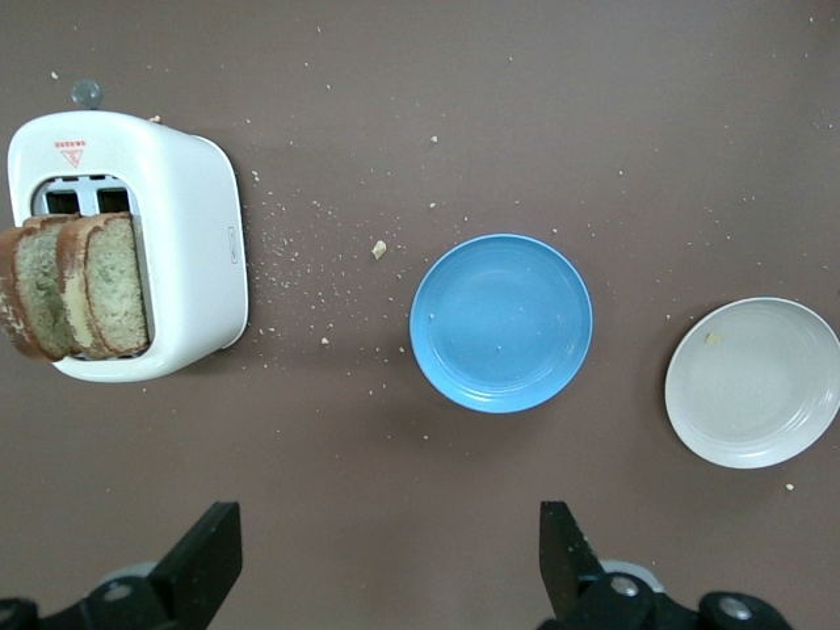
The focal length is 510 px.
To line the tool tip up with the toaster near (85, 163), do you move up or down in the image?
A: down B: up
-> B
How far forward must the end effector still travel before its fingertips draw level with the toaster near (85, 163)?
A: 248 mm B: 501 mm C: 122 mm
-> A
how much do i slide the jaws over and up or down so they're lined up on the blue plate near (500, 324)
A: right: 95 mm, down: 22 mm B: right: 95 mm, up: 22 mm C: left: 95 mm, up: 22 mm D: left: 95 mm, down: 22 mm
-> B
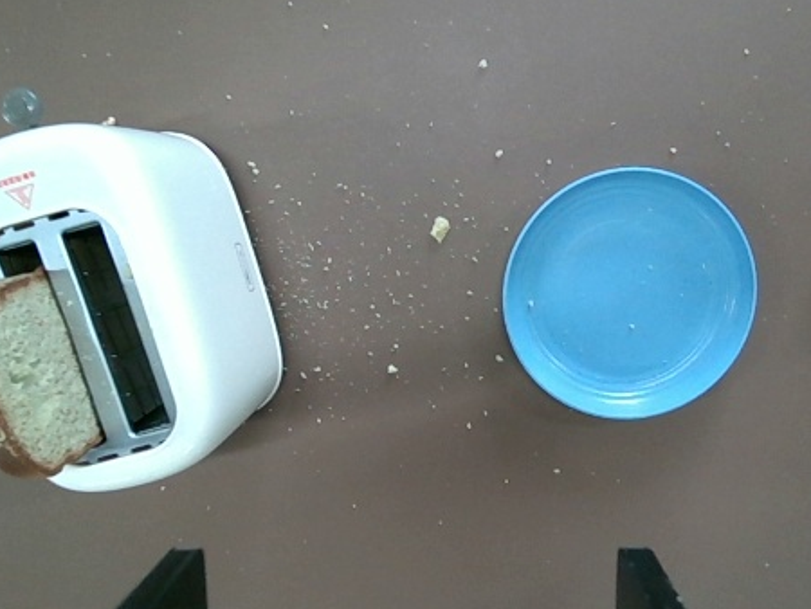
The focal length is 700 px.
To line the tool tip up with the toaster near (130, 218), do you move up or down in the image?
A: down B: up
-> B
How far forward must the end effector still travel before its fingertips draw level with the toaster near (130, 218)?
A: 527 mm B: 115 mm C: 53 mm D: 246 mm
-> D
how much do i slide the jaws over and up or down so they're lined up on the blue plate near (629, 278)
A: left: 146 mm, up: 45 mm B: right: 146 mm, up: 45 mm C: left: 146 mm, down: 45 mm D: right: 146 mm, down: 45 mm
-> B
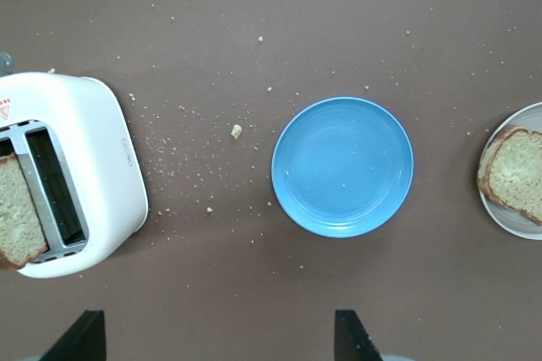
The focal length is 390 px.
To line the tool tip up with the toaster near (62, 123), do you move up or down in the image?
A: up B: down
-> A
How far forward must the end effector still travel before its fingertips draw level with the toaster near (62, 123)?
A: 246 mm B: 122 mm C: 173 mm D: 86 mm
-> A
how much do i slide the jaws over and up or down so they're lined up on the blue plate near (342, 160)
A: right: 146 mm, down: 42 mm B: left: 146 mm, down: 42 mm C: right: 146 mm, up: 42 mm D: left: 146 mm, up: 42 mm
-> C
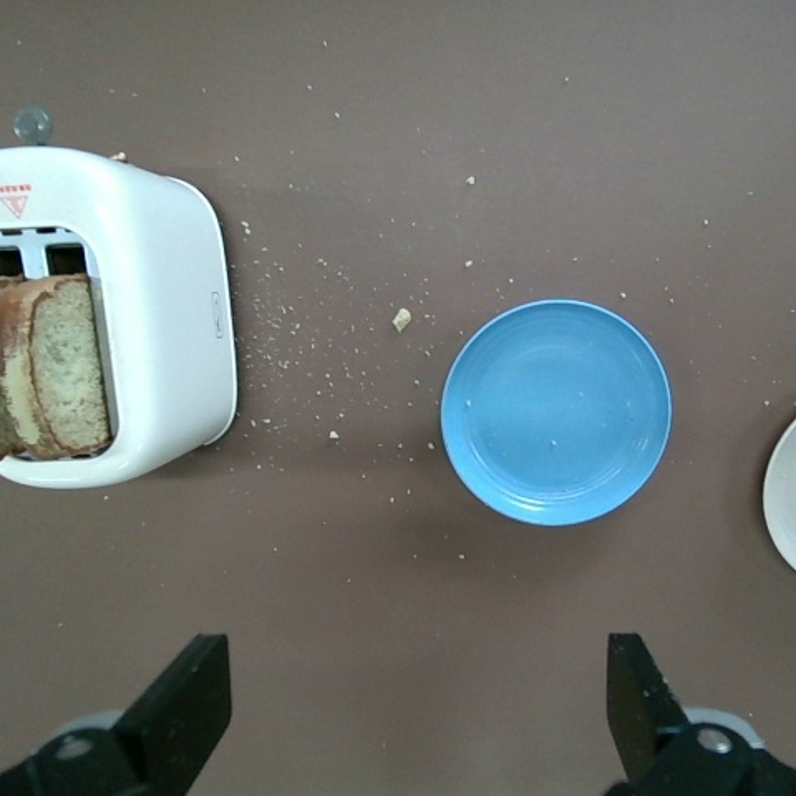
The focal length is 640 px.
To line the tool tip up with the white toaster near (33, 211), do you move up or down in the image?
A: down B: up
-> B
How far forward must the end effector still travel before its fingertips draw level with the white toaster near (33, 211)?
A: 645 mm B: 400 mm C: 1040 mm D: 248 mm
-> D
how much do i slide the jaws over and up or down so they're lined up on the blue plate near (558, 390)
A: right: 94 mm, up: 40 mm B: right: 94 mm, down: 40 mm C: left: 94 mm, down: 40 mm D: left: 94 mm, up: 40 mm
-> A
